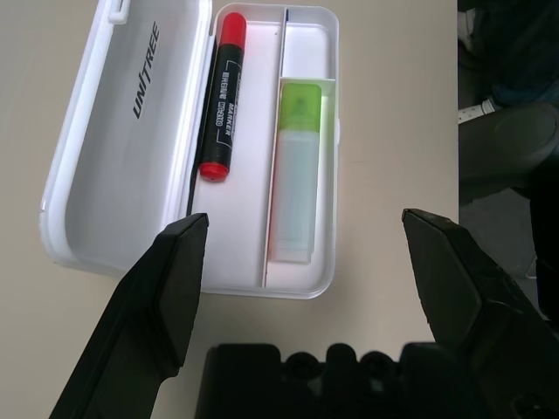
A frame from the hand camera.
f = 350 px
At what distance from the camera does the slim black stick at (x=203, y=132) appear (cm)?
20.6
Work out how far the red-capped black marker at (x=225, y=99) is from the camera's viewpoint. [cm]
21.0
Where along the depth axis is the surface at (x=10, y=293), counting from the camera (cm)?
18.5
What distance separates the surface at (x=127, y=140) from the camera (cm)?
15.1
